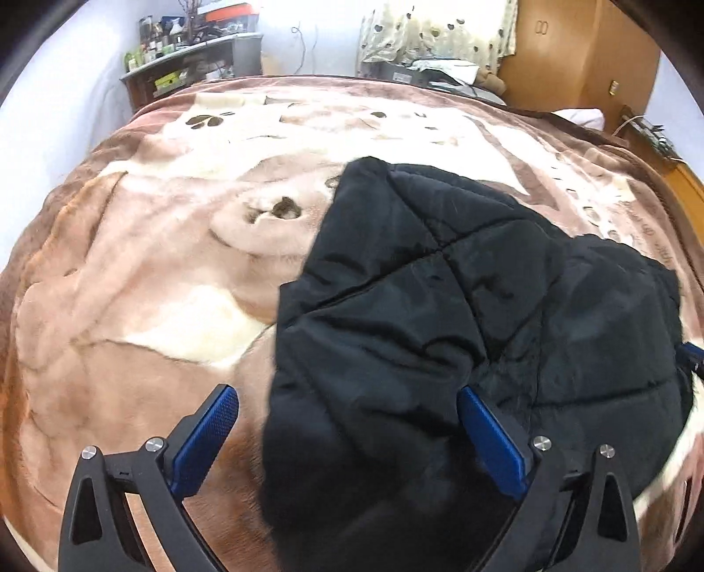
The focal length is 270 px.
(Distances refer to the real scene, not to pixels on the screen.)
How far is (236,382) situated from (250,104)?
2.063 ft

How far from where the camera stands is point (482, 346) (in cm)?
10.8

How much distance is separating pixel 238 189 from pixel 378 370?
0.281 meters

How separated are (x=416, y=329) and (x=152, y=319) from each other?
20.1 centimetres

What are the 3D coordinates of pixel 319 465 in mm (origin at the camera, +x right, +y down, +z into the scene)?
(-12, 64, 97)

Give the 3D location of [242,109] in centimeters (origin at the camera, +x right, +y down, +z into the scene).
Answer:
(-23.9, -44.2, 44.9)

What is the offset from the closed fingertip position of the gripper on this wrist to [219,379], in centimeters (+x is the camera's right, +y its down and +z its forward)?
(-8.9, 1.5, 3.6)

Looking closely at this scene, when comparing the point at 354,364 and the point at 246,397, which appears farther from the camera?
the point at 246,397

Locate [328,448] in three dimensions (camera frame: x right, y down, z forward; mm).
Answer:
(-8, 57, 98)

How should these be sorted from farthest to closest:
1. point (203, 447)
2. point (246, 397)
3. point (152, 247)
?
point (152, 247)
point (246, 397)
point (203, 447)

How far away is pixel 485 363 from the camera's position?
0.109 m

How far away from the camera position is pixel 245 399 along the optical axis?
166 millimetres

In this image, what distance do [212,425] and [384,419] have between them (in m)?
0.066

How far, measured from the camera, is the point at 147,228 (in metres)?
0.241

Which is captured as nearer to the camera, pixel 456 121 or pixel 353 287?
pixel 353 287

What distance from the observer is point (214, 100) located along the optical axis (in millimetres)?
460

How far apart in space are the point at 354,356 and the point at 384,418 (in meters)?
0.028

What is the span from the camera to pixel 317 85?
1.983 feet

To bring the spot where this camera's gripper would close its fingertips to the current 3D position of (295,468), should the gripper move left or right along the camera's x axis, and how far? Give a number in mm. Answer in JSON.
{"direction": "left", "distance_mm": 22}

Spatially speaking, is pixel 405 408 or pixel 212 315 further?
pixel 212 315

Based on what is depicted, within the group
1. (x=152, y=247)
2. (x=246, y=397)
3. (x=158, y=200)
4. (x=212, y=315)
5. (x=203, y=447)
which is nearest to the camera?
(x=203, y=447)

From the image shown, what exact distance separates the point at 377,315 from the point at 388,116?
0.527 metres

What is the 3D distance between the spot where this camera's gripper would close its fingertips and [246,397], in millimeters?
82

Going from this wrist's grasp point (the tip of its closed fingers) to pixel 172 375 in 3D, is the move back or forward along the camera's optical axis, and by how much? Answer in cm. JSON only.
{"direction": "forward", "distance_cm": 2.7}

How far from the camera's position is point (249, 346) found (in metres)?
0.188

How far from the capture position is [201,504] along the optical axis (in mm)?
121

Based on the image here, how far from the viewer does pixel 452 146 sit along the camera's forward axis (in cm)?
39.3
